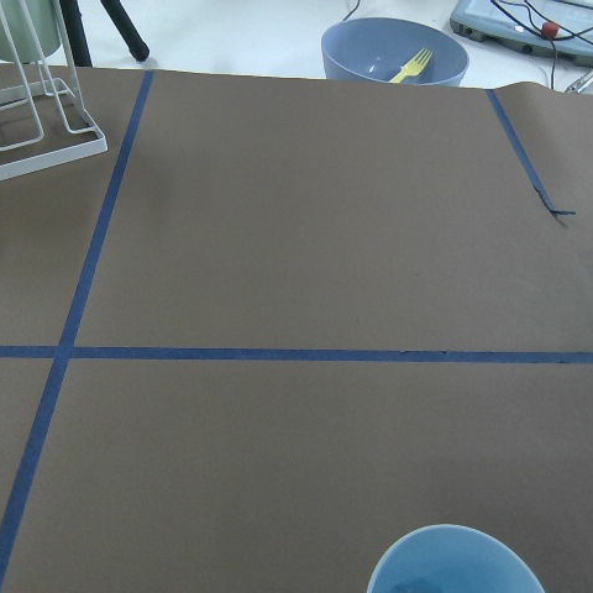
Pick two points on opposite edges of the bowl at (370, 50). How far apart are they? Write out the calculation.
True size ≈ 19.7 cm
Edge pixels: (321, 46), (468, 55)
Apparent size = √((468 - 321)² + (55 - 46)²) = 147 px
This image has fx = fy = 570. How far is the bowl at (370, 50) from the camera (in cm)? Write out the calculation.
Distance = focal length · true size / apparent size = 570 · 19.7 / 147 = 76.4 cm
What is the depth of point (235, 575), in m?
0.31
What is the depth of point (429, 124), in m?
0.63
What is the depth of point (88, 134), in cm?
55.0
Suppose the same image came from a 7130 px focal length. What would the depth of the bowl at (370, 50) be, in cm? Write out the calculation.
Distance = focal length · true size / apparent size = 7130 · 19.7 / 147 = 955.5 cm
